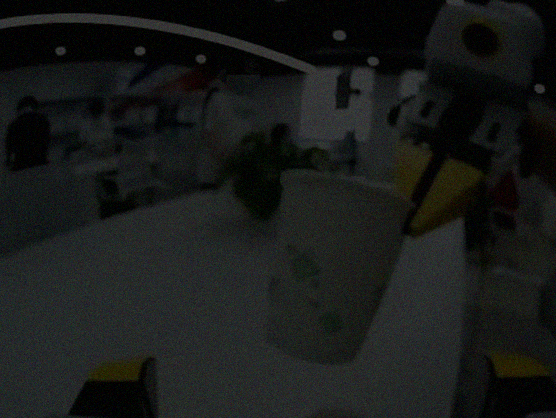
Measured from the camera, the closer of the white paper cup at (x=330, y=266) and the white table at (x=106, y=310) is the white paper cup.
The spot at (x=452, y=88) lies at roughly 16 cm from the camera.
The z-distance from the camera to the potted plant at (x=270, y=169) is 76 cm.
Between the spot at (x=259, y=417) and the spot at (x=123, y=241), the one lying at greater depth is the spot at (x=123, y=241).
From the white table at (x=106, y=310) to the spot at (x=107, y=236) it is 43 cm.
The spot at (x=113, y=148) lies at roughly 408 cm from the camera.
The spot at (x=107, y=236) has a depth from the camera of 82 cm.
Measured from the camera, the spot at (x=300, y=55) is 501 cm away.
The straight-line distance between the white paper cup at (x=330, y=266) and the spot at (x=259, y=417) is 30 cm.
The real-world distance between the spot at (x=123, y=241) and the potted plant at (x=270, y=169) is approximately 51 cm.
